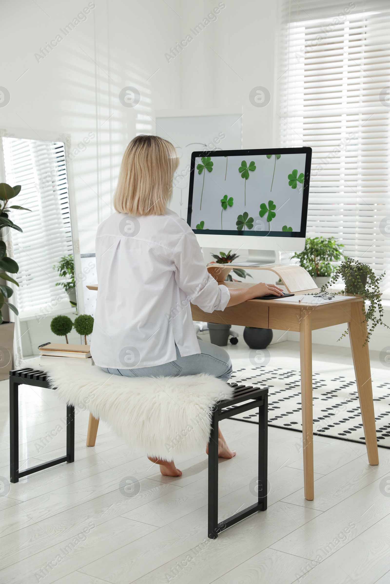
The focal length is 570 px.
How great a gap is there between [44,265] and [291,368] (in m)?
1.99

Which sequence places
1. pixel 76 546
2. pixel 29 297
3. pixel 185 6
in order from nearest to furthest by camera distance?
pixel 76 546, pixel 29 297, pixel 185 6

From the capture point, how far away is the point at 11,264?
141 inches

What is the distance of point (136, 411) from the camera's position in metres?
1.75

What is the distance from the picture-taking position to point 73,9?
4.37m

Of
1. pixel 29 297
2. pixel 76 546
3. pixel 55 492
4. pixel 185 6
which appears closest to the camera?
pixel 76 546

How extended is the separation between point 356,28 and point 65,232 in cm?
290

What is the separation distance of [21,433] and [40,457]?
36cm

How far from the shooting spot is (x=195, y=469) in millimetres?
2348

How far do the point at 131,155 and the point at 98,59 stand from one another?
3.06 metres

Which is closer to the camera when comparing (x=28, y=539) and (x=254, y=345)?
(x=28, y=539)

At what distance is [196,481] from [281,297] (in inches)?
31.2

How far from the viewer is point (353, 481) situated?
2205 mm

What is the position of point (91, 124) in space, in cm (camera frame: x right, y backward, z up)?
(-84, -461, 136)

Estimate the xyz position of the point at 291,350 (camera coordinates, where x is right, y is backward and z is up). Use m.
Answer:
(0.81, -4.74, -0.49)

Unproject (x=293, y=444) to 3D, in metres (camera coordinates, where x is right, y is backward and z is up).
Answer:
(0.45, -2.61, -0.70)

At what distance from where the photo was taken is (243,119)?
5.12 metres

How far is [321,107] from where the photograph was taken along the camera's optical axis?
4902mm

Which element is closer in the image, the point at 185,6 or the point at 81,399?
the point at 81,399

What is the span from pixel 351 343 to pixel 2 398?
6.81 ft

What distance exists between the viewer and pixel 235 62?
5.13 m

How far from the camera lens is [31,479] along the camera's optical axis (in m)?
2.25

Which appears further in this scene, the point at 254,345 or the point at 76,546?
the point at 254,345
